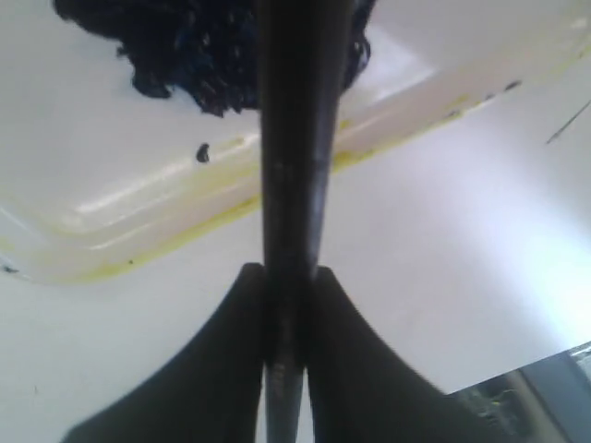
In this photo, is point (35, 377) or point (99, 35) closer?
point (99, 35)

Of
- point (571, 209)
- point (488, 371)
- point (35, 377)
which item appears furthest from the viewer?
point (488, 371)

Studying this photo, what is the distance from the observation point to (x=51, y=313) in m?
0.196

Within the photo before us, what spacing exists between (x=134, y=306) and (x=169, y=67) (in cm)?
11.6

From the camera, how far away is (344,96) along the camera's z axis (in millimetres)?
174

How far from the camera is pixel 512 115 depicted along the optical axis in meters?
0.210

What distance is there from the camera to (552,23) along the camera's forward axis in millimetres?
182

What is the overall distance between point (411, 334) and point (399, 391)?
0.261m

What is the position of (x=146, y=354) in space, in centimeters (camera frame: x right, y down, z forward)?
(-7.5, 7.8, 23.3)

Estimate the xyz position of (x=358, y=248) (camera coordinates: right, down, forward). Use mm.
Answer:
(33, 25, 236)

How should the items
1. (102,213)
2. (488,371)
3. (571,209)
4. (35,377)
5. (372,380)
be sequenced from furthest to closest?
(488,371) > (571,209) > (35,377) > (102,213) > (372,380)

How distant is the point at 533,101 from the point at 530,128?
0.016 metres

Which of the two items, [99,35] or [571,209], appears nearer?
[99,35]

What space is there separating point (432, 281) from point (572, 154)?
10.3 centimetres

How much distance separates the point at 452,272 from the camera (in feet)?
0.913

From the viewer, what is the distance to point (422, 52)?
0.172m

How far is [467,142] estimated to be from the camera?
8.32 inches

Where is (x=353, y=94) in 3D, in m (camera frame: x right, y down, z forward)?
(0.022, -0.041, 0.174)

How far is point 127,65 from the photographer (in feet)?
0.466

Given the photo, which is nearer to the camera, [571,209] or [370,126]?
[370,126]

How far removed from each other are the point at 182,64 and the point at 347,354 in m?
0.108

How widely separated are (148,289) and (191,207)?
49 mm

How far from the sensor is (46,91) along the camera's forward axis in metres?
0.139
